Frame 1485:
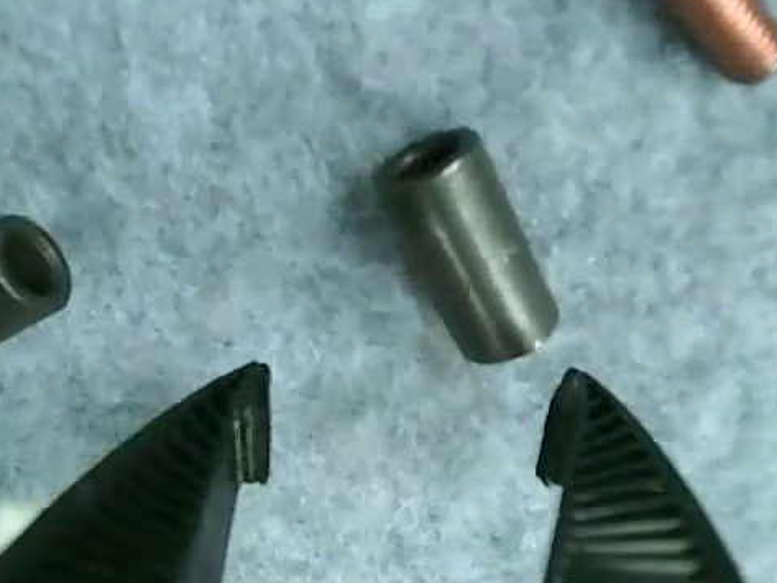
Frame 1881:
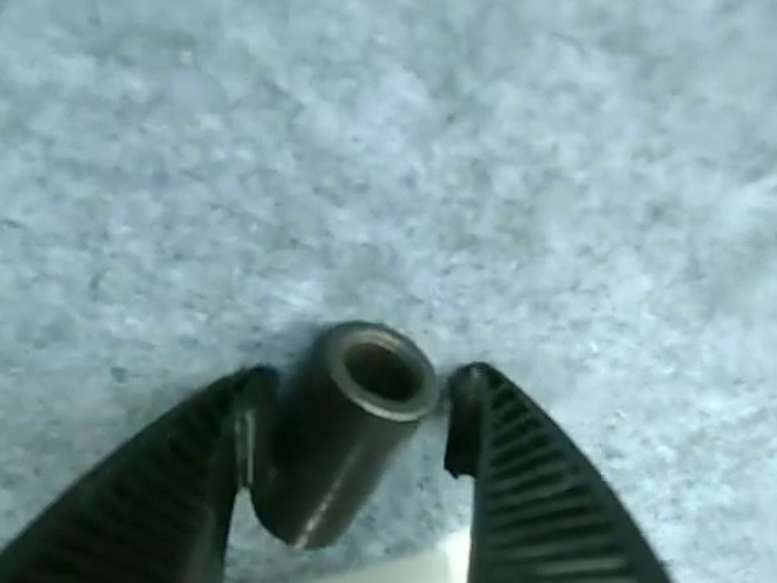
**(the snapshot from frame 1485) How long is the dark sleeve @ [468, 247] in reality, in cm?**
About 4cm.

